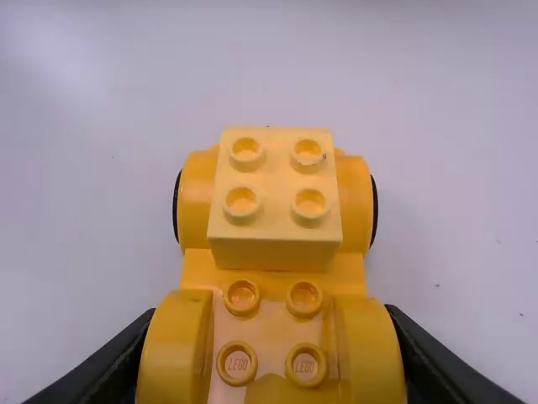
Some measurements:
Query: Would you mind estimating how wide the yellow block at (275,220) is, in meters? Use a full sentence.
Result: The physical width of the yellow block at (275,220) comes out to 0.032 m.
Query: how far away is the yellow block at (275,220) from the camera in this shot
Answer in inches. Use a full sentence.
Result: The yellow block at (275,220) lies at roughly 3.2 in from the camera.
